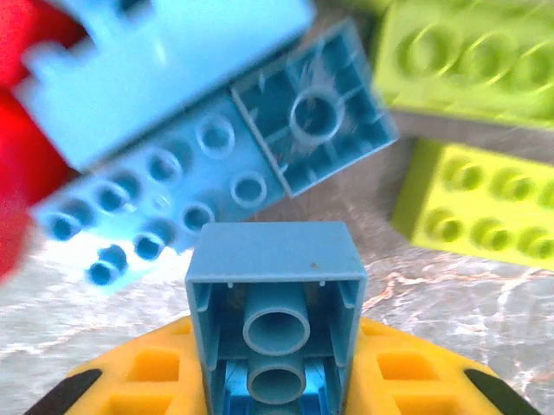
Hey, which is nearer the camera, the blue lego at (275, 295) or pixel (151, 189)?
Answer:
blue lego at (275, 295)
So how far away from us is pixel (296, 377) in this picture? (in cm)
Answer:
7
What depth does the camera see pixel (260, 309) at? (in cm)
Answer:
6
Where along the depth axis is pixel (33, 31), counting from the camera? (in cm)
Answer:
7
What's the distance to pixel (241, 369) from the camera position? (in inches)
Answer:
3
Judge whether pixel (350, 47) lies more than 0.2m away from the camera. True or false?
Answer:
false
